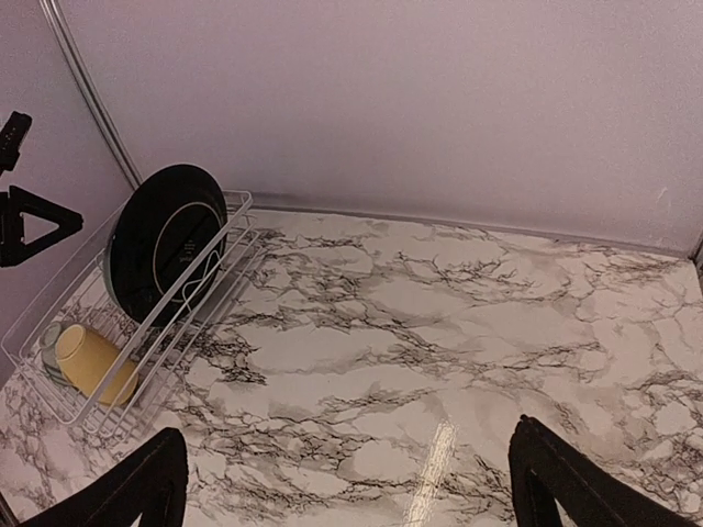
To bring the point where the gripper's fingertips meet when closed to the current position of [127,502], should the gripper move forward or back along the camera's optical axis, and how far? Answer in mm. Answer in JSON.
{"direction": "back", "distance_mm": 31}

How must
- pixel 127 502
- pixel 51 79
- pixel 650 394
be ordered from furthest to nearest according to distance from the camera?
1. pixel 51 79
2. pixel 650 394
3. pixel 127 502

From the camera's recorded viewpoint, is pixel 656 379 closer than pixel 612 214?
Yes

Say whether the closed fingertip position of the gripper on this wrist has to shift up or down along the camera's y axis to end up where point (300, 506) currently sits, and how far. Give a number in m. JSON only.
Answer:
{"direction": "down", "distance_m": 0.193}

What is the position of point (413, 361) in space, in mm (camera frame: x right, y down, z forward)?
(82, 116, 417)

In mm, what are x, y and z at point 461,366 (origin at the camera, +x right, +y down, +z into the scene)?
(134, 118, 399)

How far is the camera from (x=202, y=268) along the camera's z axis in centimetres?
49.6

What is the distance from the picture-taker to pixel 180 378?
1.533 feet

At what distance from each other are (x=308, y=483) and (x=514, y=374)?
24.8cm

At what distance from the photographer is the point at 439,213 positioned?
592 millimetres

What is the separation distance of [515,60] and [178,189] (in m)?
0.44

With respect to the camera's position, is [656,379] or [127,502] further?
[656,379]

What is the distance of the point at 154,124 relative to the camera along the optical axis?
2.318 feet

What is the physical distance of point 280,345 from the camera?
1.563 ft

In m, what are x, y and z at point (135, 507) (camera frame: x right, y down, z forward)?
(-0.047, 0.057, 0.065)

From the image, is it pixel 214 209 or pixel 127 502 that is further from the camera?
pixel 214 209

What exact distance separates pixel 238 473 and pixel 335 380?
155mm

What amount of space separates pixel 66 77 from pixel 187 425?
2.575 ft

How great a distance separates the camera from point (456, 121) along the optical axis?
47.2 centimetres

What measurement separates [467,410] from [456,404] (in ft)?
0.04

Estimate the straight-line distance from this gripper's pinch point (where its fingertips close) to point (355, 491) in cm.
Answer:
29.0

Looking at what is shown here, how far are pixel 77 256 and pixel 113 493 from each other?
2.920 feet

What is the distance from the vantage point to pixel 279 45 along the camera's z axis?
0.48 metres

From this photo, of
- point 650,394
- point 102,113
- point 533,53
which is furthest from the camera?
point 102,113

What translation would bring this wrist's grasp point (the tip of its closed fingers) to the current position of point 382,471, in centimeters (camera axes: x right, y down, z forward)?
(3.9, 15.7, 24.1)

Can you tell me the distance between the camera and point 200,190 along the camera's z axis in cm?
47.1

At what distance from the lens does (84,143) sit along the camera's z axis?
71.5 centimetres
